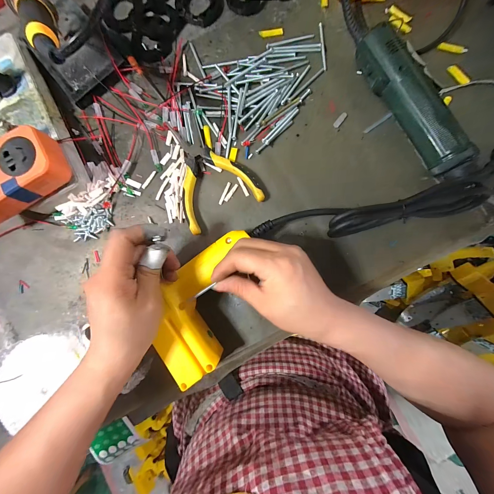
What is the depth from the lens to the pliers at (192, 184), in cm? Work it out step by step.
Edge pixels: (165, 123), (265, 199)
Real size parallel to the image plane ≈ 15.7 cm
Size in the image = √((265 - 165)² + (199 - 123)²) = 126 px
Focal length ≈ 220 px
Distance = focal length · real size / size in the image = 220 · 15.7 / 126 = 27.4 cm
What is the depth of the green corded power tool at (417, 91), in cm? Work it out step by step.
Edge pixels: (366, 34), (464, 175)
Real size parallel to the image plane ≈ 19.9 cm
Size in the image = √((464 - 366)² + (175 - 34)²) = 172 px
Distance = focal length · real size / size in the image = 220 · 19.9 / 172 = 25.5 cm
